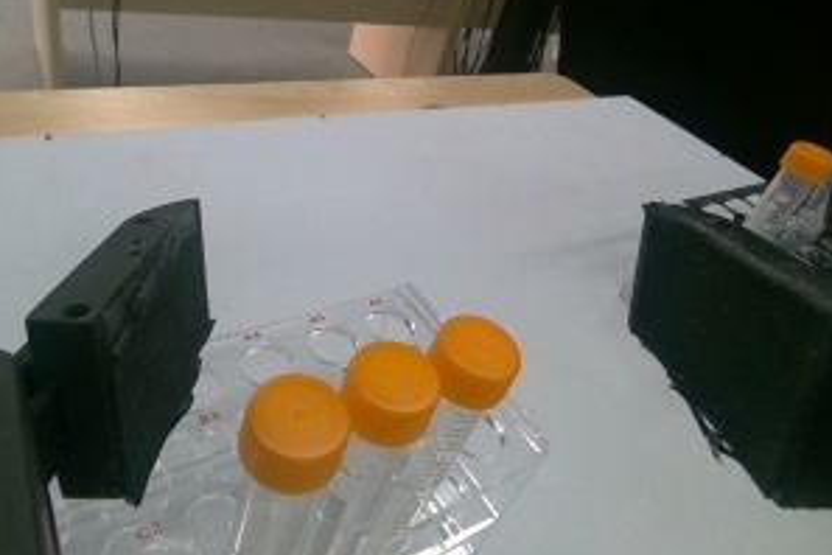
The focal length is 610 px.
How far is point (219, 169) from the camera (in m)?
0.396
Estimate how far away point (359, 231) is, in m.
0.377
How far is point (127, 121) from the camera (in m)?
0.452
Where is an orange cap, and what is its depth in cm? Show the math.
Position in the image: (295, 433)
Edge pixels: (275, 488), (313, 376)
Size in pixels = √((313 - 275)² + (488 - 376)²) = 118 px
Actual size ≈ 2.2 cm
Distance = focal length · actual size / size in pixels = 610 · 2.2 / 118 = 11.4 cm
